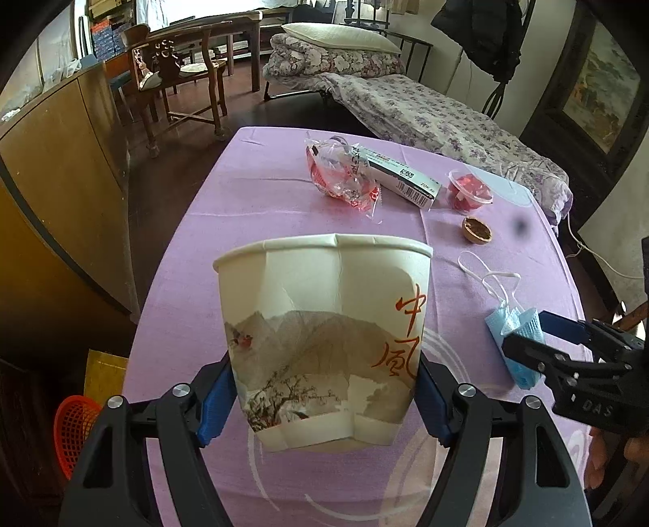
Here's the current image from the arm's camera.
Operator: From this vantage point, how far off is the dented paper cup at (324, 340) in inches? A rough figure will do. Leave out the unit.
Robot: 3
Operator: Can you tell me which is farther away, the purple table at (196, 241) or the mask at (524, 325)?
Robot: purple table
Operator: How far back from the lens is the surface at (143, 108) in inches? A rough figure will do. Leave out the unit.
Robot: 30
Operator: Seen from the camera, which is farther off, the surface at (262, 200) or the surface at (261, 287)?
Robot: surface at (262, 200)
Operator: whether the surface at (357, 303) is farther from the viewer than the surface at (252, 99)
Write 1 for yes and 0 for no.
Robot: 0
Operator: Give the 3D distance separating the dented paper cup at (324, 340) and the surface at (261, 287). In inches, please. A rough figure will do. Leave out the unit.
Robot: 1
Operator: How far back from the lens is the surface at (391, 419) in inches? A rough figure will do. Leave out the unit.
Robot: 3
